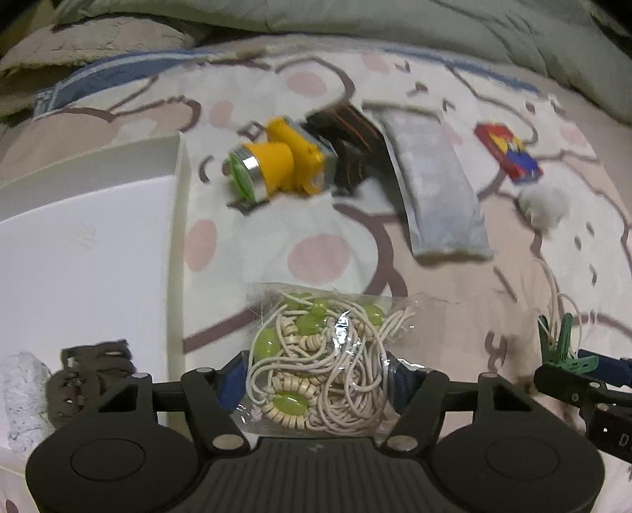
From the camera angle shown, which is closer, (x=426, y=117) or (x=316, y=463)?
(x=316, y=463)

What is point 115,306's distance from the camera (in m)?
0.19

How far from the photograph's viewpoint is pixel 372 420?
12.9 centimetres

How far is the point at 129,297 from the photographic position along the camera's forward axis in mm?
196

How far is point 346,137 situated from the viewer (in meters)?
0.22

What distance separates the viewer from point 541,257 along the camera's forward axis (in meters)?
0.23

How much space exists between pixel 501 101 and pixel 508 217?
25.4 centimetres

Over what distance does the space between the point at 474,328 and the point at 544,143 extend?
35.9cm

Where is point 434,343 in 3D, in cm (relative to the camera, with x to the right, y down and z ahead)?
(8.3, 3.8, 19.4)

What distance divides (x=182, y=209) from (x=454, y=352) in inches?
9.18

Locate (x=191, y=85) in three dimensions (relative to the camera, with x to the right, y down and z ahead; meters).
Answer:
(-0.159, -0.260, 0.287)

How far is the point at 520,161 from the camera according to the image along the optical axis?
0.26 meters

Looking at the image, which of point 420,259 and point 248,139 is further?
point 248,139

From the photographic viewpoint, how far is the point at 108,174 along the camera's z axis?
0.22 meters

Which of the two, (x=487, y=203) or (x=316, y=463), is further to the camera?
(x=487, y=203)

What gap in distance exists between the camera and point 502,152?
269mm

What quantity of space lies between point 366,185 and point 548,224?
19.2 cm
